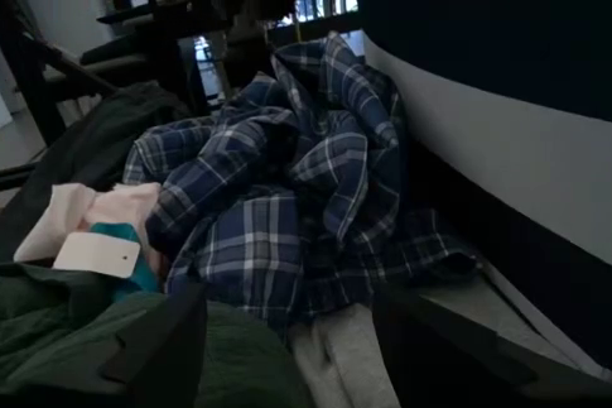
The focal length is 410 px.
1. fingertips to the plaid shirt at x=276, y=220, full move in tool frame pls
right 6 mm, down 33 mm and forward 157 mm
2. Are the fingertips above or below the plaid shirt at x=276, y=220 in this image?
below
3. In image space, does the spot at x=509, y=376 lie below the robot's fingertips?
yes
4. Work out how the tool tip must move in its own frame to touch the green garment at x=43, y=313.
left 123 mm, down 64 mm and forward 94 mm
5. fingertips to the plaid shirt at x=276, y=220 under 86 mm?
no
